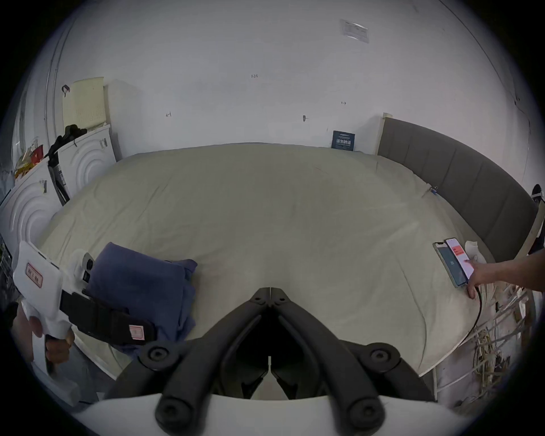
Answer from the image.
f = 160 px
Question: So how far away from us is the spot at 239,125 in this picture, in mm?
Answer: The camera is 964 mm from the spot at 239,125.

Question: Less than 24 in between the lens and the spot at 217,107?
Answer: No

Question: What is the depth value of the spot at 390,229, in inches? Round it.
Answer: About 13 in from the camera.

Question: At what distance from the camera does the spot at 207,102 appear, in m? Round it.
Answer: Roughly 0.85 m from the viewpoint.

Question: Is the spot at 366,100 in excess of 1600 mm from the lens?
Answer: No

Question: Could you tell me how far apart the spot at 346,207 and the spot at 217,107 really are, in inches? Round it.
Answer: 41 in

